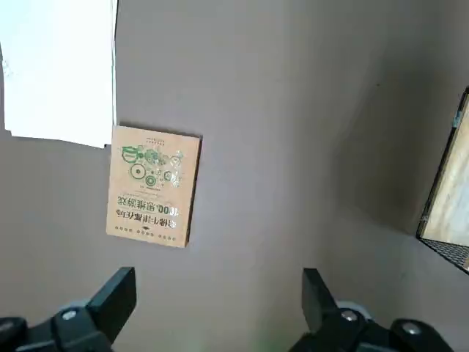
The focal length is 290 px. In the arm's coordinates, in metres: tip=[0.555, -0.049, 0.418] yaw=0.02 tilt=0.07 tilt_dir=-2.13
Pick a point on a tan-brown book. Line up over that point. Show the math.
Tan-brown book: at (154, 164)
Going straight down, the gripper lands at: (243, 166)
Offset right in the image ≈ -0.176 m
Offset up in the image ≈ 0.005 m
Image right, in the arm's axes = (cos(yaw), sin(yaw)) = (cos(0.02), sin(0.02)) = (1.000, 0.020)
Image up, in the arm's axes = (-sin(yaw), cos(yaw)) = (-0.020, 1.000)
Move = offset right × image right + offset up × image up = -0.176 × (1.000, 0.020) + 0.005 × (-0.020, 1.000) = (-0.176, 0.001) m
Target = tip + move = (0.555, -0.049) + (-0.176, 0.001) = (0.379, -0.048) m
Distance to move = √((-0.176)² + 0.001²) = 0.176 m
Lined up before the move (within 0.02 m)? 0.176 ≥ 0.02, so no
